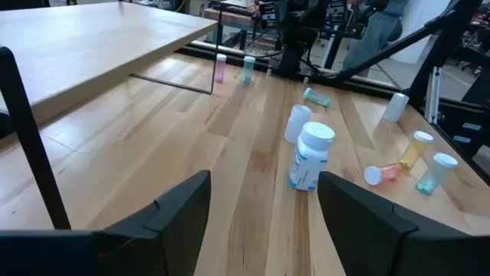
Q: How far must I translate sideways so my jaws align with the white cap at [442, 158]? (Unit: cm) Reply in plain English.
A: Around 26.5 centimetres to the right.
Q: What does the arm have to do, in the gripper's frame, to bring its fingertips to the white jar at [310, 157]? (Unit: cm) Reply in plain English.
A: In the end effector's own frame, reaching the white jar at [310, 157] takes a move of 6.6 centimetres to the right, 6.7 centimetres down and 18.0 centimetres forward.
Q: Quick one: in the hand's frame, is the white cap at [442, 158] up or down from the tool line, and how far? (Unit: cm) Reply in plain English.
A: In the end effector's frame, the vertical correction needed to align with the white cap at [442, 158] is 8.6 centimetres down.
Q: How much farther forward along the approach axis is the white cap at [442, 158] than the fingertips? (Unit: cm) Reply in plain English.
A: Approx. 22.1 centimetres.
